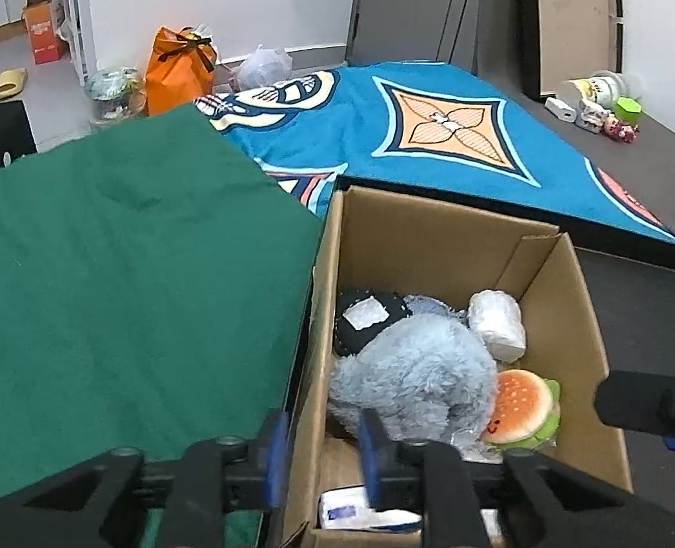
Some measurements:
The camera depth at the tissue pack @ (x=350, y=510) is 169mm.
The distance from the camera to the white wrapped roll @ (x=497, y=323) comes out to 301mm.
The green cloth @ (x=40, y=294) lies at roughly 330mm from the camera.
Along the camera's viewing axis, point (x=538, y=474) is 83mm out.
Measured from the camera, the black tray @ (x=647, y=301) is 386mm away.
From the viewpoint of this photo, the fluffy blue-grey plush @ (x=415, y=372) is 225mm away.
